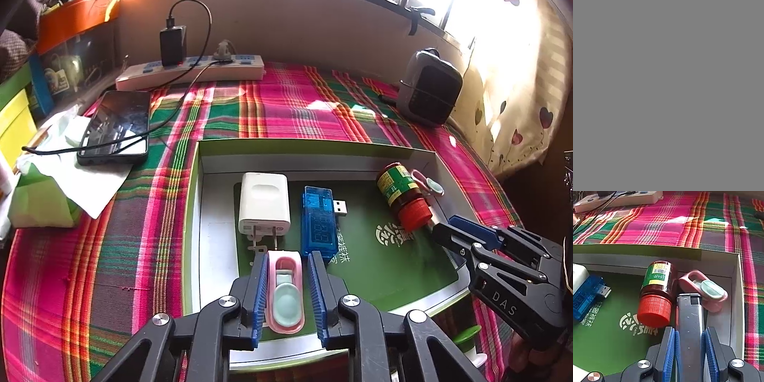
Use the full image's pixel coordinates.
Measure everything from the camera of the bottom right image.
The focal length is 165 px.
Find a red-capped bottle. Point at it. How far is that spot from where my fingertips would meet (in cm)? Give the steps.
Where the fingertips would meet: at (689, 336), depth ≈ 12.9 cm
Red-capped bottle: at (657, 293), depth ≈ 13.3 cm
Ahead = object depth - fingertip depth = 13.3 - 12.9 = 0.4 cm
Right of the fingertips ≈ -2.6 cm
Down from the fingertips ≈ -3.4 cm
Total distance = √(ahead² + right² + down²) = √(0.4² + (-2.6)² + (-3.4)²) = 4.3 cm
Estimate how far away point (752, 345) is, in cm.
13.4
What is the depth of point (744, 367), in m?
0.074
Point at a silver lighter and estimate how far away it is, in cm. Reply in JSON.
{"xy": [691, 339], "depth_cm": 11.5}
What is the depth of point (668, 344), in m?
0.098
